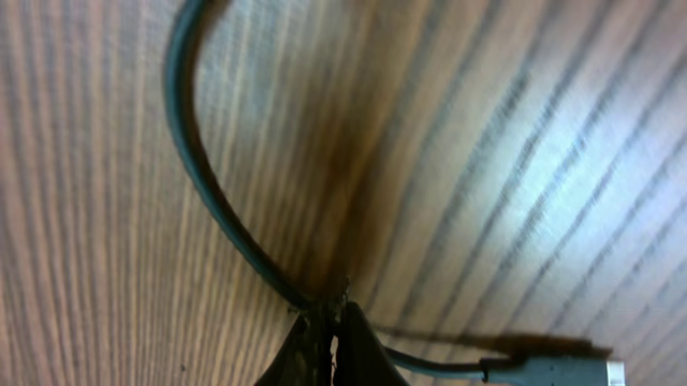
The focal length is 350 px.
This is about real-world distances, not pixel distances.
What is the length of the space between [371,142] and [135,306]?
9.2 cm

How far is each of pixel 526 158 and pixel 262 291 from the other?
0.261ft

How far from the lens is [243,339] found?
11.3cm

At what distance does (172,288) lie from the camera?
10.6 cm

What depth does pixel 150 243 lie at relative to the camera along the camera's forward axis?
100 mm

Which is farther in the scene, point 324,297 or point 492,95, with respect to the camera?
point 324,297

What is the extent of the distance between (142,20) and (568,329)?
0.135 m

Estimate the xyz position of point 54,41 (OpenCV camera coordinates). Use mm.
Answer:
(-65, -34, 78)

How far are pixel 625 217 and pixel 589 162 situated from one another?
0.018 meters

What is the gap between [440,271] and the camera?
9.5 cm

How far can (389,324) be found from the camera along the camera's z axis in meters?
0.104

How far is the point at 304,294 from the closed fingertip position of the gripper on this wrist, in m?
0.014

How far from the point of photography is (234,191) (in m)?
0.090

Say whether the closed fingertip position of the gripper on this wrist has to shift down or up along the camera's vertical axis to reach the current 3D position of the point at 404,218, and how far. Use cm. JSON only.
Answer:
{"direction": "up", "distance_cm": 2.8}

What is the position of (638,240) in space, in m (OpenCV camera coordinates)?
(0.074, 0.012, 0.086)

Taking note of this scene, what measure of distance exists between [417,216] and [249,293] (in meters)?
0.055

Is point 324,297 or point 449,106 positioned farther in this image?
point 324,297

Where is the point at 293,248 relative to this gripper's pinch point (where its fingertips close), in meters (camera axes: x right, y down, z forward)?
(-0.013, -0.019, 0.001)

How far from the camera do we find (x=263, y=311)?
0.107 m

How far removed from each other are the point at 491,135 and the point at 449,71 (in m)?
0.017

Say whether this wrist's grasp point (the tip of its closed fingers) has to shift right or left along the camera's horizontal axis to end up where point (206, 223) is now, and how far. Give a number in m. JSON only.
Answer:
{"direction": "left", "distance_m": 0.036}

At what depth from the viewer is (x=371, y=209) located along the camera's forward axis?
8.9cm

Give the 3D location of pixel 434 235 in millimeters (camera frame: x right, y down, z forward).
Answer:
(24, 11, 90)

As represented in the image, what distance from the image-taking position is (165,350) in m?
0.118
